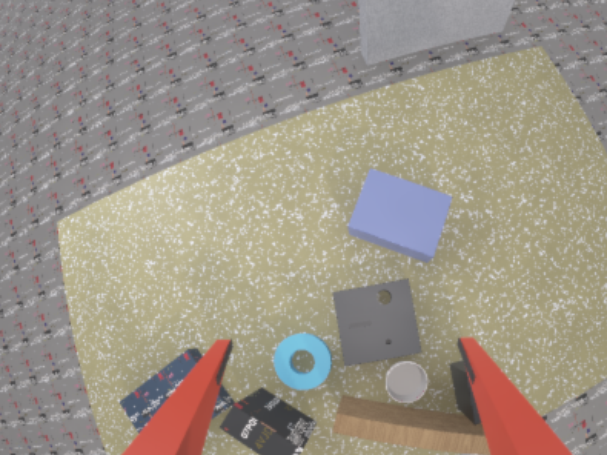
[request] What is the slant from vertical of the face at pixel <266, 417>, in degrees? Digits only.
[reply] 1
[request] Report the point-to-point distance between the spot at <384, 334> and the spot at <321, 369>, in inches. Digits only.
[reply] 3
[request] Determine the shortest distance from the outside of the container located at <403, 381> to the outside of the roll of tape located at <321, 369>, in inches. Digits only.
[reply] 3
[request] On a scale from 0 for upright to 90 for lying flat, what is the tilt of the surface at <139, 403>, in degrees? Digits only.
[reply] 90
